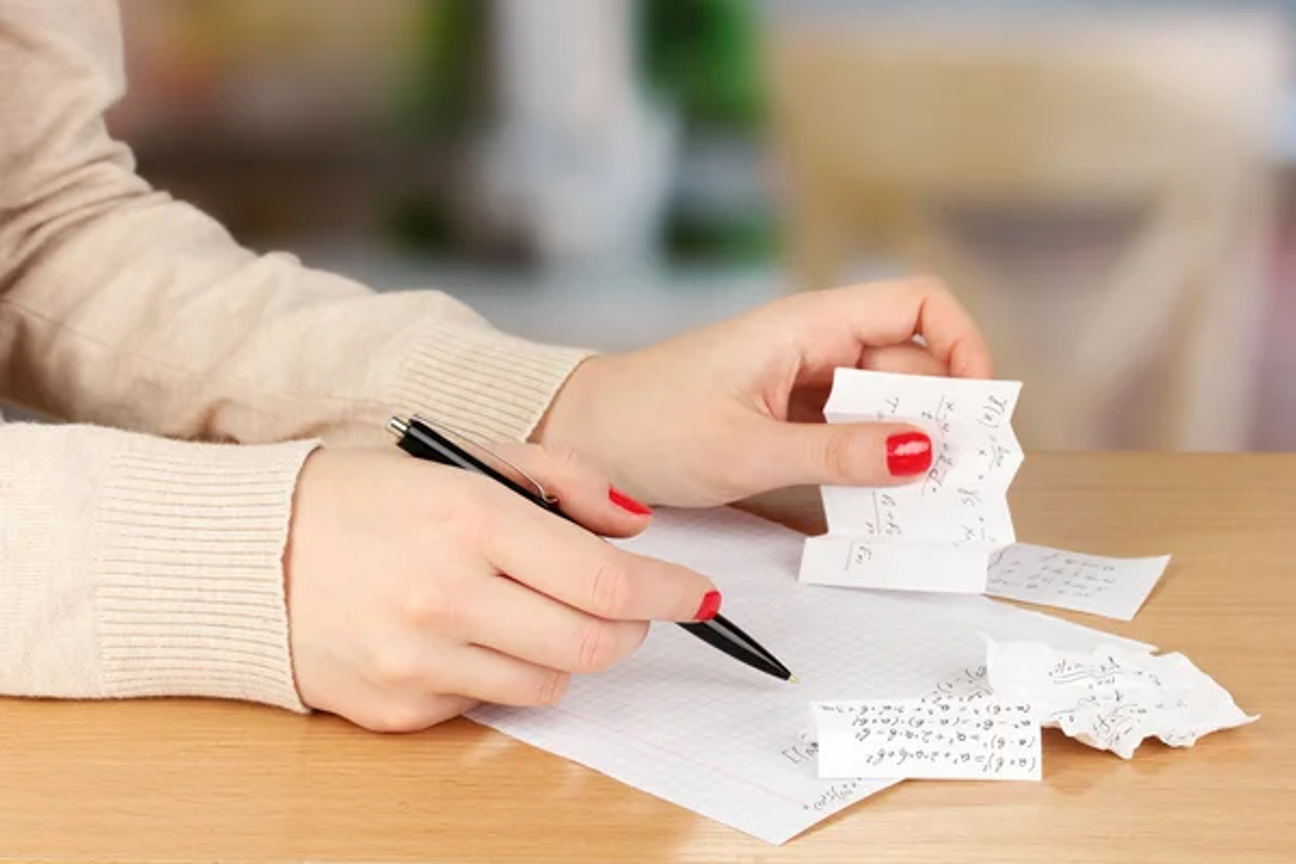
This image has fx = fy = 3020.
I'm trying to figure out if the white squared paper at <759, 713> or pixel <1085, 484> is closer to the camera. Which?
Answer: white squared paper at <759, 713>
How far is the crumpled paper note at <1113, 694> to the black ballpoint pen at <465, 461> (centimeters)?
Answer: 19.0
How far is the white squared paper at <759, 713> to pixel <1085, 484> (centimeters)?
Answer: 24.5
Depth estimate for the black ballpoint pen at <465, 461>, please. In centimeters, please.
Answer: 84.7
